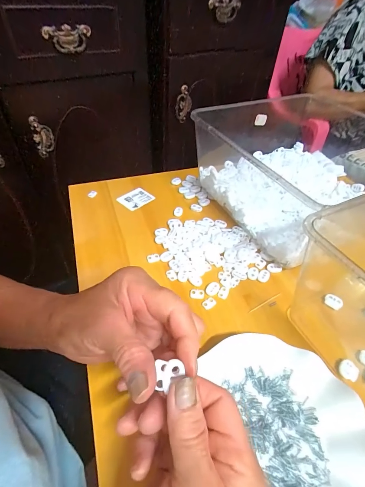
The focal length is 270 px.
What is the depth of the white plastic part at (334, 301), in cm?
36.7
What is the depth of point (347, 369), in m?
0.30
